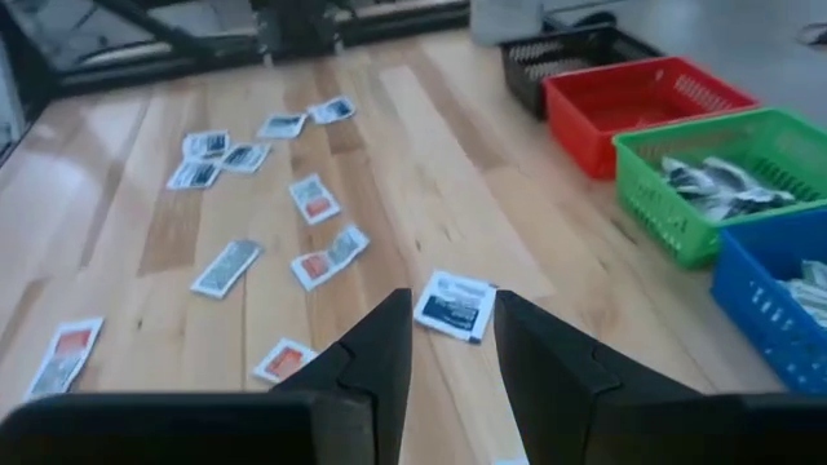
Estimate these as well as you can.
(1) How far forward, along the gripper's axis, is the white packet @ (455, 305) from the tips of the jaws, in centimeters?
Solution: 16.5
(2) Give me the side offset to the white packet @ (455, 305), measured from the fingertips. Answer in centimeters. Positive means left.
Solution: -1.9
